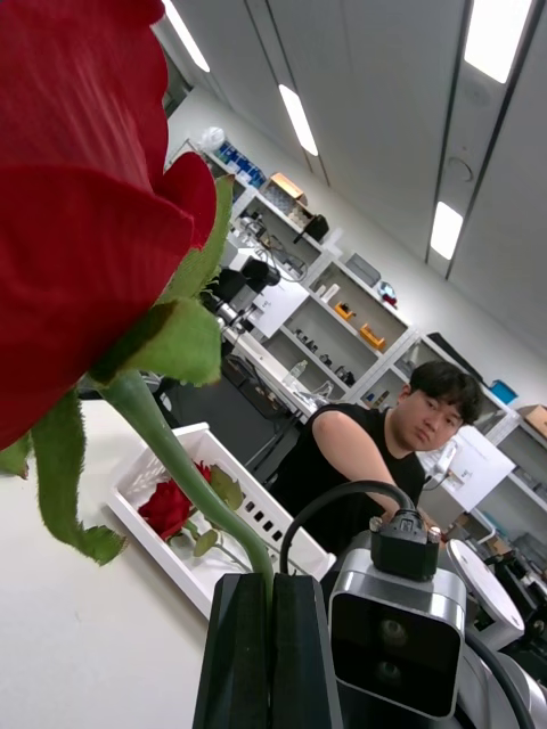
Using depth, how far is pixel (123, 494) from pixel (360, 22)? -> 11.9 feet
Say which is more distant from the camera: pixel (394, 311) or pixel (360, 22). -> pixel (394, 311)
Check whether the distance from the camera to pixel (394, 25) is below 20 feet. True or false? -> true
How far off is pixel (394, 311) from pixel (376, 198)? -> 4.6 feet
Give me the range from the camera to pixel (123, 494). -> 2.3 feet
